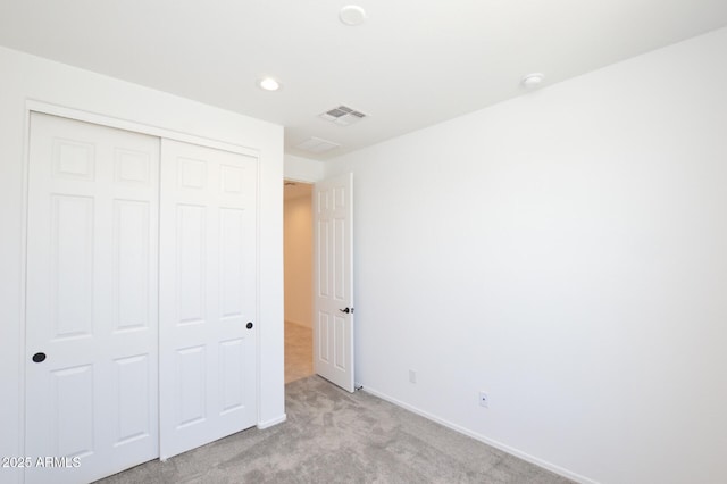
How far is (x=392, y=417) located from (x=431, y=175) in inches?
89.8

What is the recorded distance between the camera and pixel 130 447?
2.26 meters

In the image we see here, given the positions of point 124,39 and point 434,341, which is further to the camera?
point 434,341

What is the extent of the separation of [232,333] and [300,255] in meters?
4.01

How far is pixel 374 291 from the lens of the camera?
356cm

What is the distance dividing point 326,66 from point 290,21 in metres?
0.42

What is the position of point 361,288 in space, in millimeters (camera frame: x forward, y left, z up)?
(3693, 19, -524)

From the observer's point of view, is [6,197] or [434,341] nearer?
[6,197]

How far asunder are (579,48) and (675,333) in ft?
5.60

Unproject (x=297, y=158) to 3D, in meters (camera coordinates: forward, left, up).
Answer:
(3.96, 0.81, 1.02)

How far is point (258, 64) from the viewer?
200 centimetres

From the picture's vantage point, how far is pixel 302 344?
5.39 m

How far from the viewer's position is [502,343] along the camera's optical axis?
2525 millimetres

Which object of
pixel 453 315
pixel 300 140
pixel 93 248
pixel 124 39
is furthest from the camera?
pixel 300 140

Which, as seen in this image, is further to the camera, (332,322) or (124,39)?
(332,322)

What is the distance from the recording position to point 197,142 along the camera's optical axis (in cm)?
254

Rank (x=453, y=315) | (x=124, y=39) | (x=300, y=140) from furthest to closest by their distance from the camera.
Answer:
(x=300, y=140) → (x=453, y=315) → (x=124, y=39)

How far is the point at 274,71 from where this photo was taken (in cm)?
208

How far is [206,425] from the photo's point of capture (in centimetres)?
257

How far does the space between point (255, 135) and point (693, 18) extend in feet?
9.46

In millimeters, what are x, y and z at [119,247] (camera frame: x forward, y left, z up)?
(2240, 1682, -35)

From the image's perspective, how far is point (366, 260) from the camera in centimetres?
365

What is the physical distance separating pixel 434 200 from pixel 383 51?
4.73 feet
